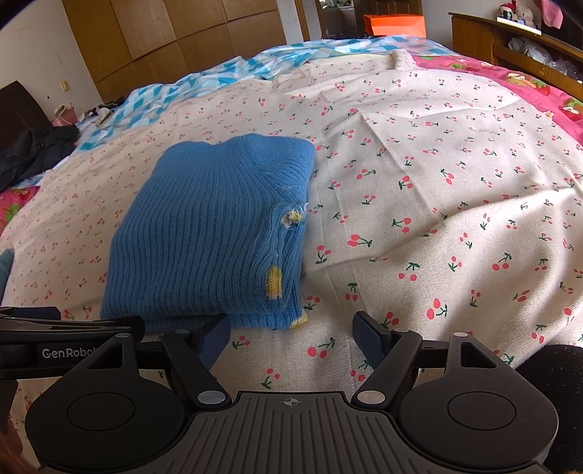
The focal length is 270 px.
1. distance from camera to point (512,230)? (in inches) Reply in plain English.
The camera sees point (512,230) at a depth of 7 inches.
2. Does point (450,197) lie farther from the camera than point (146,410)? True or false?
True
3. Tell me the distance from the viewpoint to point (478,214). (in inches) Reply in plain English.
Point (478,214) is at a depth of 7 inches.
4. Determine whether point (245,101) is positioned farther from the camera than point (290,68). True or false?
False
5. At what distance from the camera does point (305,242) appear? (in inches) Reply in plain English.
The distance between the camera and point (305,242) comes out to 8 inches.
